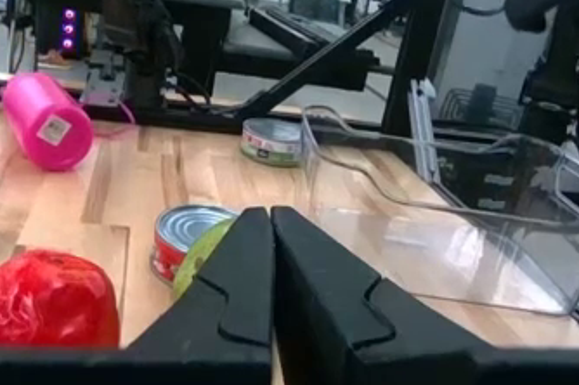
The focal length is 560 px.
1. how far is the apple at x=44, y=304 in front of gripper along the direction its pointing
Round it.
Approximately 13 centimeters.
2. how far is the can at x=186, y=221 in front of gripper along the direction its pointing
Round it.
Approximately 30 centimeters.
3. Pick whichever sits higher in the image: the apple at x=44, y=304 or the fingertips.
The fingertips are higher in the image.
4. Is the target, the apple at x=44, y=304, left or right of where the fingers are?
That's left.
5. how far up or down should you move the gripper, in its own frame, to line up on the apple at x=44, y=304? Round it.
Shift 12 centimeters down.
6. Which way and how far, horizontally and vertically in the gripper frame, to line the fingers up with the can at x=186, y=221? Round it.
Move 4 centimeters left and 16 centimeters down.
